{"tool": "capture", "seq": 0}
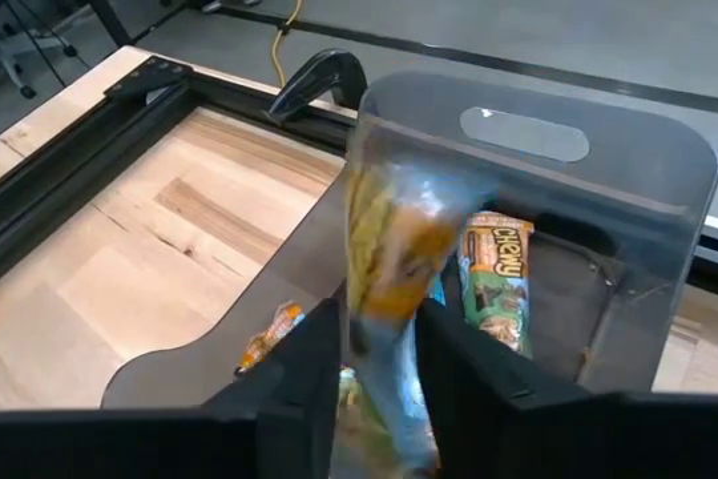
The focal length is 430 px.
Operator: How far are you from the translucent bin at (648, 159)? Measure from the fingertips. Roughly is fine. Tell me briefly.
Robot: 0.13 m from the fingertips.
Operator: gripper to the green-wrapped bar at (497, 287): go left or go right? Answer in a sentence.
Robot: It's right for the green-wrapped bar at (497, 287).
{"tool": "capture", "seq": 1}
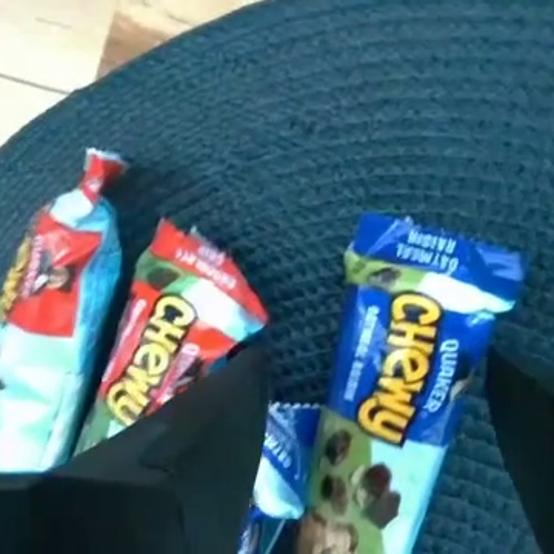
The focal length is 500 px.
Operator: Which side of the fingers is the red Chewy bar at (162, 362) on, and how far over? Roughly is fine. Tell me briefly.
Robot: Maybe 0.05 m left.
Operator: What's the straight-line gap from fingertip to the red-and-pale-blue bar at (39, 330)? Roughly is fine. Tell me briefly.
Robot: Estimated at 0.10 m.
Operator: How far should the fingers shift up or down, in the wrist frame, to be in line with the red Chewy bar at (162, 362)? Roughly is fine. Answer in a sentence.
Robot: Jog 0.01 m down.
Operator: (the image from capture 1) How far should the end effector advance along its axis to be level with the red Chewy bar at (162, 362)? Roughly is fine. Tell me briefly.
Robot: Roughly 0.02 m ahead of the tips.
